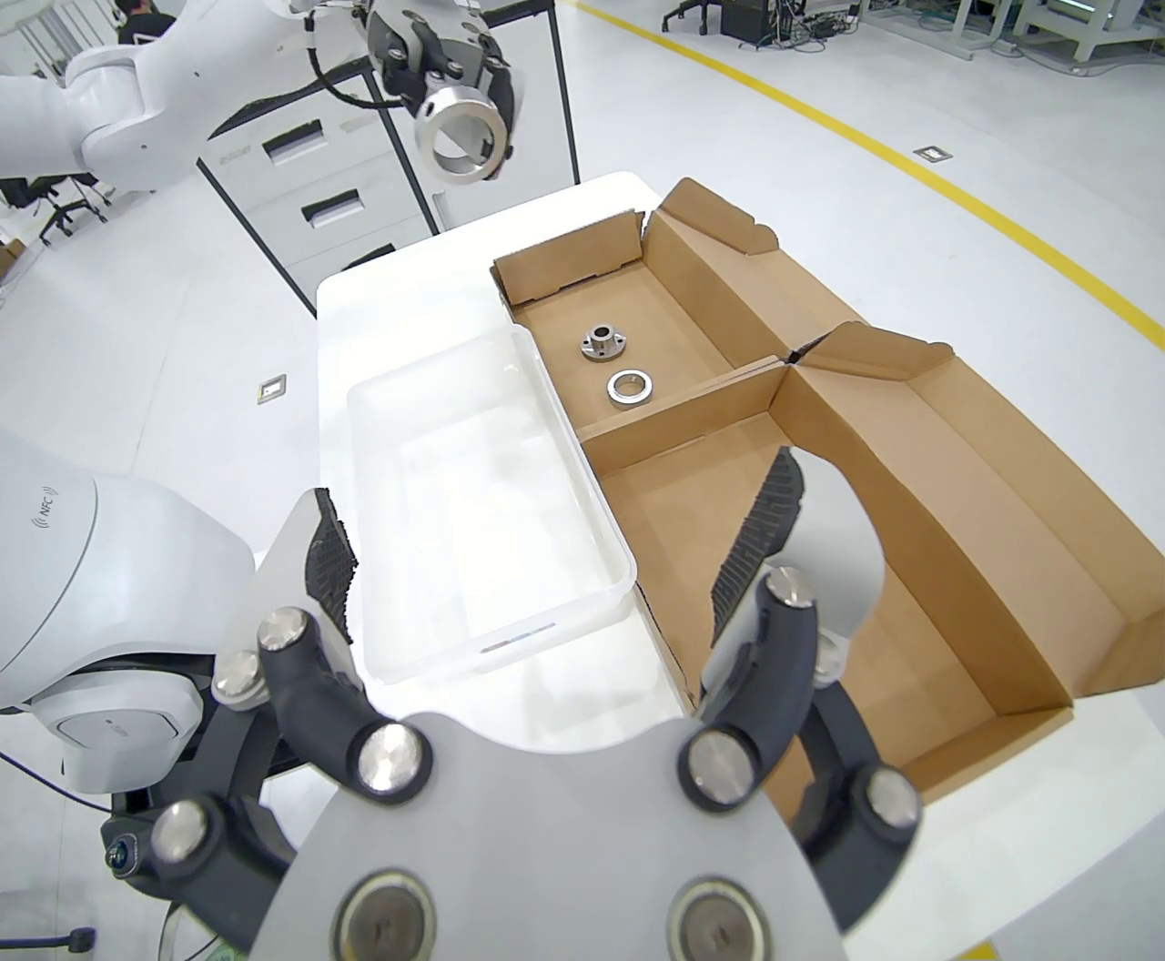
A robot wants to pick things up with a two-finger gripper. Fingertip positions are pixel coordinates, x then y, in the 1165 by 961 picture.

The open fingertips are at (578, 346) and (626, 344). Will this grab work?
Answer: No

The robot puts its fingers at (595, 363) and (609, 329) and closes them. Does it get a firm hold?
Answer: Yes

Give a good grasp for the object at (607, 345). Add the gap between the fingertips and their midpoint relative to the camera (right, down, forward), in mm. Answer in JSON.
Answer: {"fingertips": [[575, 365], [624, 324]], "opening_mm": 88, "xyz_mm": [46, -146, 540]}

